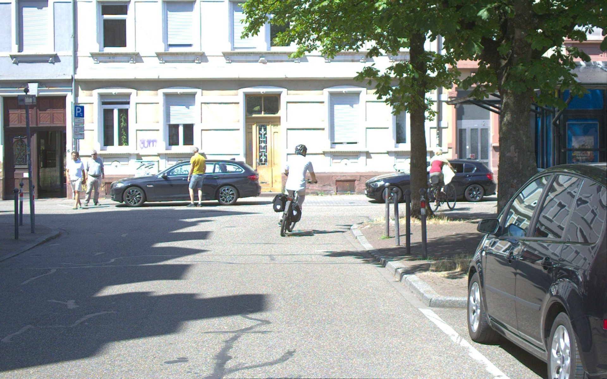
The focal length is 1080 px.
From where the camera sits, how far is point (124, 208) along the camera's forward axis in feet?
104

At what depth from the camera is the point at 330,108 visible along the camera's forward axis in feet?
130

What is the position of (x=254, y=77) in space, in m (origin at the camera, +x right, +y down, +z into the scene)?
(-1.69, -3.92, 39.36)

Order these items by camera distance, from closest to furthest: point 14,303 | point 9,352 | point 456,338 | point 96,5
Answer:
point 9,352, point 456,338, point 14,303, point 96,5

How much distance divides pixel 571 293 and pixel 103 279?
9056 mm

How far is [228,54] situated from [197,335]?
30313 mm

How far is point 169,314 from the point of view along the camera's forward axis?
36.8 ft

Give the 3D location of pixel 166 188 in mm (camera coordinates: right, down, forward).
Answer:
(-4306, 81, 34654)

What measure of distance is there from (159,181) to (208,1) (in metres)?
8.17

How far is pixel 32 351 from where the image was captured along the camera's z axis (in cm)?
905

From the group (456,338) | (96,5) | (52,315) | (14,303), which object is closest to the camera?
(456,338)

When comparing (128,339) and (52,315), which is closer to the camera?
(128,339)

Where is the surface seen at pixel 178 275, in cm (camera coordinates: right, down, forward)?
(-167, 121, 1468)

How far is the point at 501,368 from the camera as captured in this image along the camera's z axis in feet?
27.7

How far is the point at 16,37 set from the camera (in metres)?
39.2

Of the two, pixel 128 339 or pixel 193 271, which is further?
pixel 193 271

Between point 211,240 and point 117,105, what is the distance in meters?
20.3

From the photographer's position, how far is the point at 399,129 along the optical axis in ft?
130

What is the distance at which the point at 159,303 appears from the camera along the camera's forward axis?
12.0 metres

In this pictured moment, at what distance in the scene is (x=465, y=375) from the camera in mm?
8050

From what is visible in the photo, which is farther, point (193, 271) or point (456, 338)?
point (193, 271)

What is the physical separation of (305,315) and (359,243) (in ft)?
28.9

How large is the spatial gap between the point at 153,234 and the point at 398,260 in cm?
751
